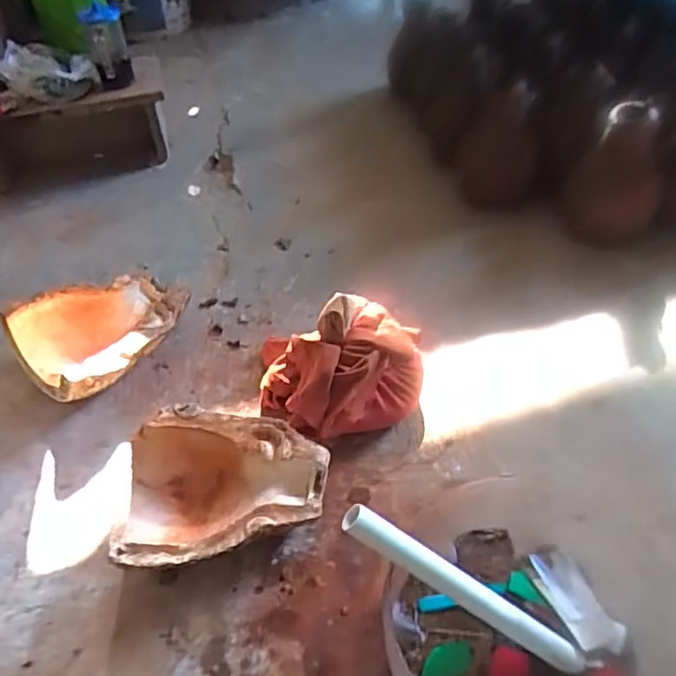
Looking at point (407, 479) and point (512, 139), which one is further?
point (512, 139)

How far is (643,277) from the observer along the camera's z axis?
89.3 centimetres

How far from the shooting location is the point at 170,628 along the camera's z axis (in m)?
0.637

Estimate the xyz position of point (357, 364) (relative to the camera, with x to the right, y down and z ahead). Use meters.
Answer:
(0.024, 0.032, 0.740)

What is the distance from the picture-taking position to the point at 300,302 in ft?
3.112

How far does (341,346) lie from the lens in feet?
2.433

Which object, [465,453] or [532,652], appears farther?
[465,453]

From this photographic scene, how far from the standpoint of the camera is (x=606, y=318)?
34.86 inches

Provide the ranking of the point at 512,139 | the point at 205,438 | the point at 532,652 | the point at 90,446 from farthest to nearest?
1. the point at 512,139
2. the point at 90,446
3. the point at 205,438
4. the point at 532,652

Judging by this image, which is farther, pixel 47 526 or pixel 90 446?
pixel 90 446

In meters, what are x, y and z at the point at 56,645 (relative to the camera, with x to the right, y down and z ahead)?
(-0.293, 0.319, 0.636)

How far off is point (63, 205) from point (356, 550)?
870 millimetres

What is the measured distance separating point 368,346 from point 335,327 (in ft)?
0.154

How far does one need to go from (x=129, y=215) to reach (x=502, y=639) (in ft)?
3.059

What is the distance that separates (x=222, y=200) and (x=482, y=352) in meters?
0.583

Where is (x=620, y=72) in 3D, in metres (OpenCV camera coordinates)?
(0.455, -0.427, 0.984)

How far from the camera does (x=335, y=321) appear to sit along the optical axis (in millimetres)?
748

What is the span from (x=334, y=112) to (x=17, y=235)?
0.632 m

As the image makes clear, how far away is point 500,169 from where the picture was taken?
1.177 m

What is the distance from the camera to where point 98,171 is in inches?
51.40

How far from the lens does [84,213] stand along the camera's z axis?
1.144 meters

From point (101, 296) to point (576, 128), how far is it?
824 mm

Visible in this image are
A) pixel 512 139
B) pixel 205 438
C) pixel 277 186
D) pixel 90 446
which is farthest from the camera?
pixel 277 186
